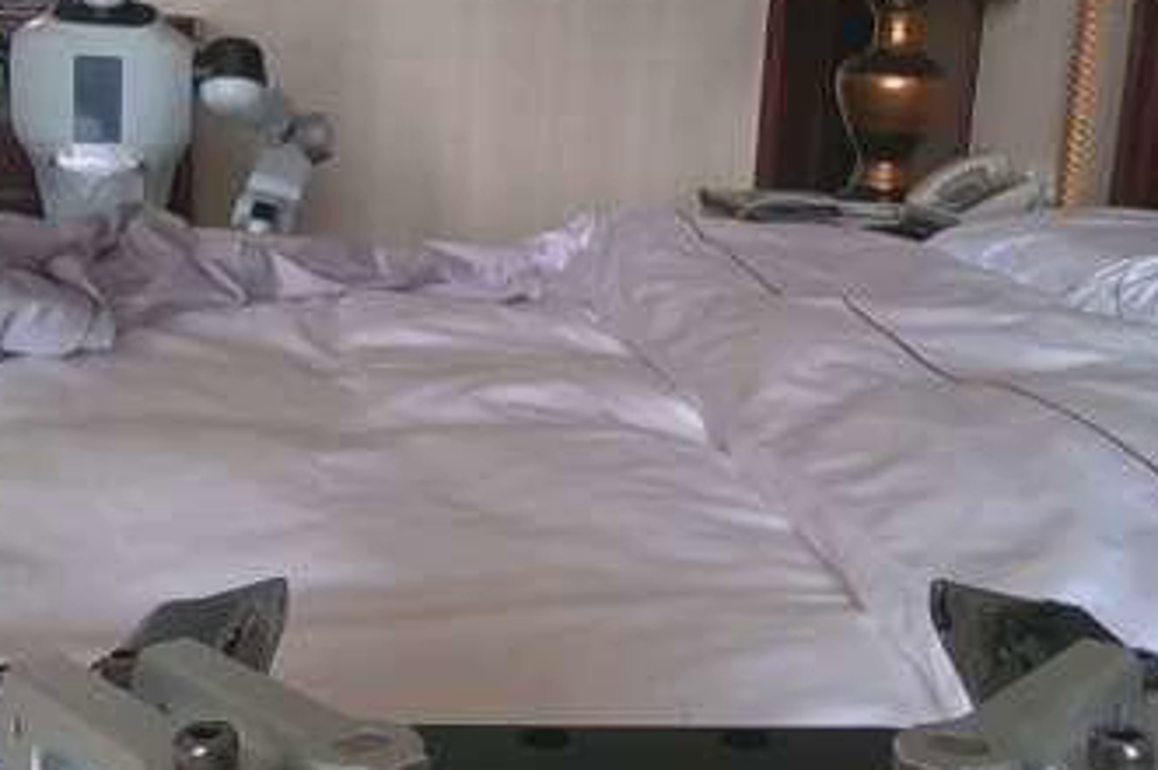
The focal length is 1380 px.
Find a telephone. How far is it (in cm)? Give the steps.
Pixel: (977, 187)
Edges: (903, 197), (1038, 178)
Size in pixels = √((1038 − 903)² + (197 − 178)²) = 136 px
Real size ≈ 23.1 cm
Distance from the camera = focal length × real size ÷ size in pixels = 1380 × 23.1 ÷ 136 = 234.4 cm
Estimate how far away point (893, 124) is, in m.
2.603
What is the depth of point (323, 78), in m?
3.706
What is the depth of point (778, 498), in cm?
84.7
